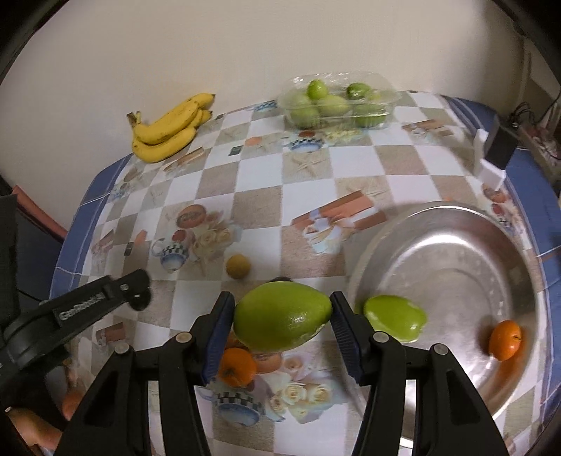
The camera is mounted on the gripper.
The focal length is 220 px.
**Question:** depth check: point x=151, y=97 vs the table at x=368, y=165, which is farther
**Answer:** Point x=151, y=97.

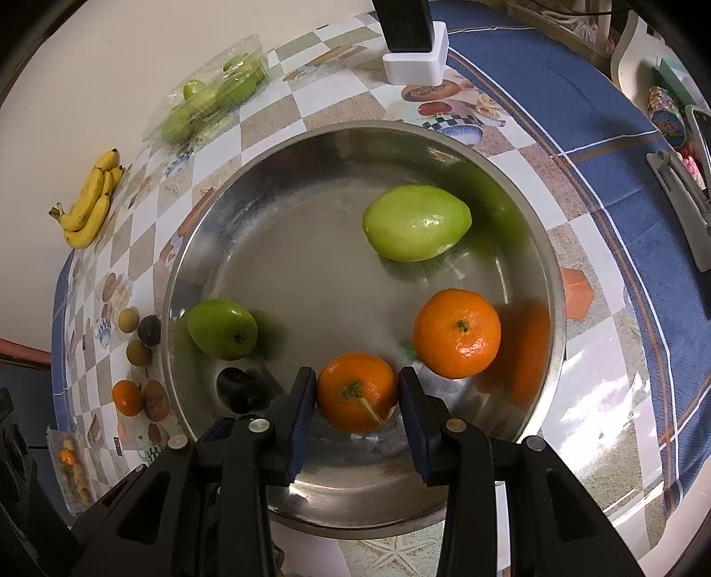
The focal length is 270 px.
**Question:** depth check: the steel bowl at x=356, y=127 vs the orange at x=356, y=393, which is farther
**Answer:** The steel bowl.

